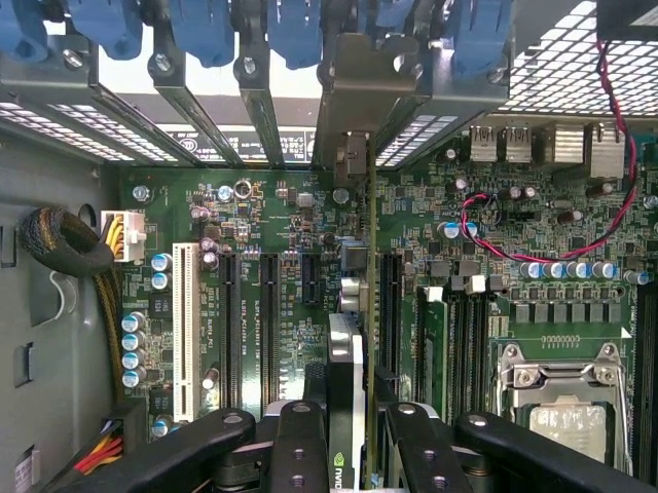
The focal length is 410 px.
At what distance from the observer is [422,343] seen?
0.211 metres

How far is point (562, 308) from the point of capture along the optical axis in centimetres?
21.6

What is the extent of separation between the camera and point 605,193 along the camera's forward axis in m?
0.210

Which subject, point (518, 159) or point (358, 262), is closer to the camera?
point (358, 262)

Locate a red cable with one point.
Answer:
(537, 258)

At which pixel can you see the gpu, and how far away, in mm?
[356,339], 135 mm

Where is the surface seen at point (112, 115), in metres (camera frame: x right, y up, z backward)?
(-0.063, 0.040, -0.118)

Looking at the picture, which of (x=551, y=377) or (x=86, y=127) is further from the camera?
(x=551, y=377)

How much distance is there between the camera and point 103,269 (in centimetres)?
15.8

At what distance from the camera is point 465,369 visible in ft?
0.700

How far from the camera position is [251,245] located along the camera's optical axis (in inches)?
8.11

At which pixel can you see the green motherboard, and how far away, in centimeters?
[278, 205], 20.7 centimeters

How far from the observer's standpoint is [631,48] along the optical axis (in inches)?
4.54

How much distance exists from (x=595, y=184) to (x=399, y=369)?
143mm

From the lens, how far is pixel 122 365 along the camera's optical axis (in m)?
0.198

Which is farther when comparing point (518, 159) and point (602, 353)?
point (602, 353)

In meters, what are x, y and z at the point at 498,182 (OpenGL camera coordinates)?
(0.089, 0.036, -0.211)

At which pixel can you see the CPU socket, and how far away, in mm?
(559, 401), 214 mm

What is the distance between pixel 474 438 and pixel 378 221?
0.430 feet

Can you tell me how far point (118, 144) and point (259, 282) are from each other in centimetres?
9.0

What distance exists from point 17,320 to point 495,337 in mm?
212
